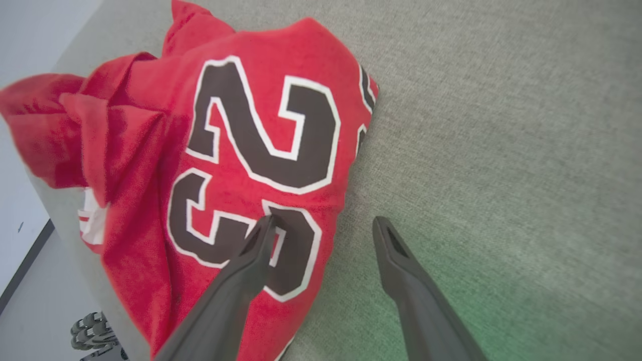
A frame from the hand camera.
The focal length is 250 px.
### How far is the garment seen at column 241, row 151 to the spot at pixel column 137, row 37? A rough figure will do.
That's roughly 28 cm.

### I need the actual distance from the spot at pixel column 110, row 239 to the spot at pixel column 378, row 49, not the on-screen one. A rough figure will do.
It comes to 18 cm.

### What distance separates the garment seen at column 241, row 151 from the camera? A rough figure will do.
10 cm or so.

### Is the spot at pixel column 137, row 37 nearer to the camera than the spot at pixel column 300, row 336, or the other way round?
The spot at pixel column 300, row 336 is closer.

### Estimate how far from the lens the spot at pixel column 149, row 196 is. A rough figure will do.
About 13 cm from the camera.

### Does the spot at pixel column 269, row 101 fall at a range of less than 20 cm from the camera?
Yes

